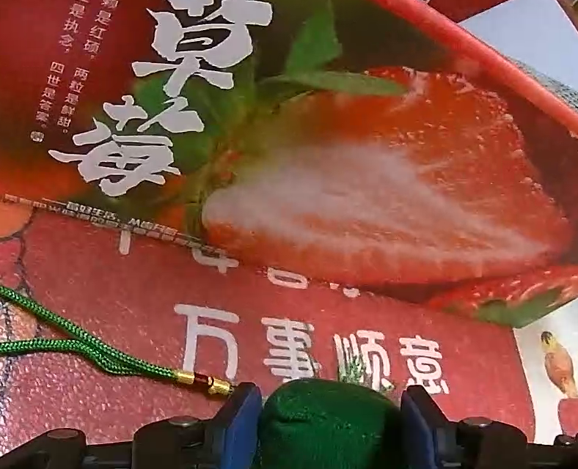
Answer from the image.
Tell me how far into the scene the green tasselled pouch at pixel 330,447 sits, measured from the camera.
0.124 m
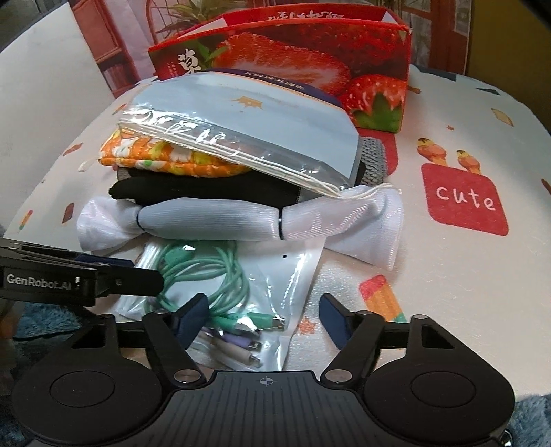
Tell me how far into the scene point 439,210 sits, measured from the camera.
0.188 m
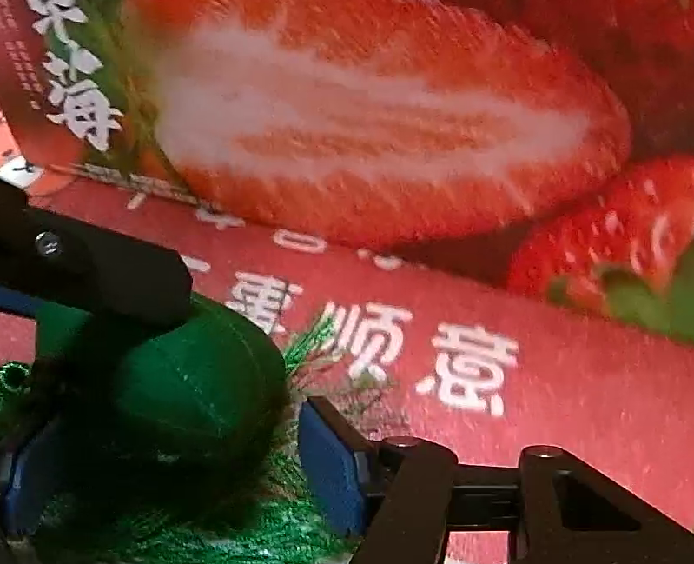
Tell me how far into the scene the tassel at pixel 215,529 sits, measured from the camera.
0.156 m
